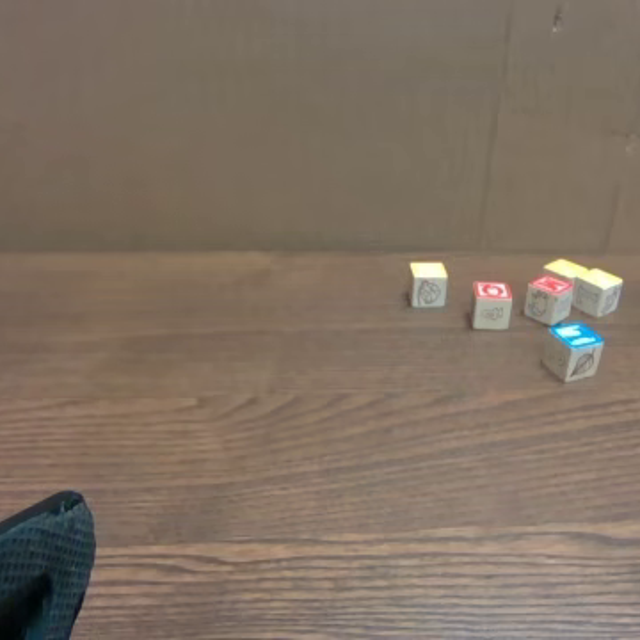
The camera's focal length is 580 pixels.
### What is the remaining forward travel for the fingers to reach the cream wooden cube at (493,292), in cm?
36.9 centimeters.

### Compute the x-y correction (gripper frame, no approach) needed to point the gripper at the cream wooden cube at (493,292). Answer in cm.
8.7 centimeters to the right, 11.6 centimeters down.

